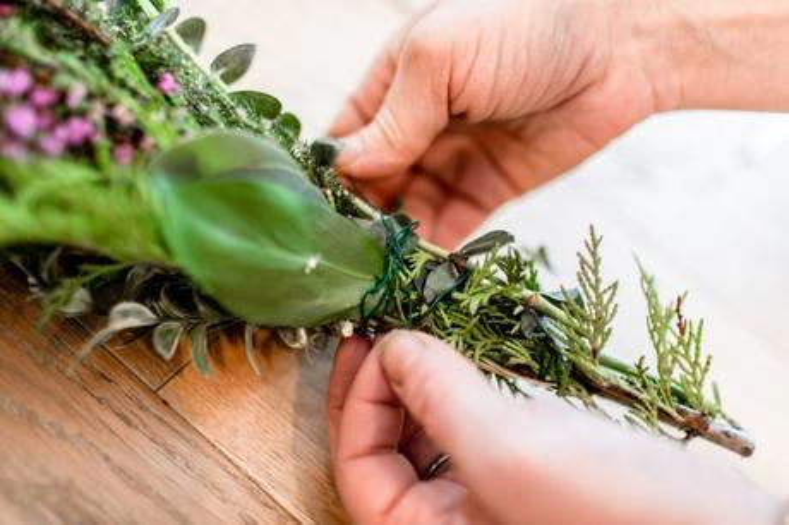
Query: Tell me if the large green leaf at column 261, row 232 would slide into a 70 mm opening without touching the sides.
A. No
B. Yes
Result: B
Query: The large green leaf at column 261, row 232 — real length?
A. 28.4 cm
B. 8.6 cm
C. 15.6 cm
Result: B
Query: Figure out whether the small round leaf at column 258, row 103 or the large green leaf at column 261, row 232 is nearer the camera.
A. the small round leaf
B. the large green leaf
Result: B
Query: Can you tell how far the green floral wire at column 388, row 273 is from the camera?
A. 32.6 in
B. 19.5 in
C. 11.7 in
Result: B
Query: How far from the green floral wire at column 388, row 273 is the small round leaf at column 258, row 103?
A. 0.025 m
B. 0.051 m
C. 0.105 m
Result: C
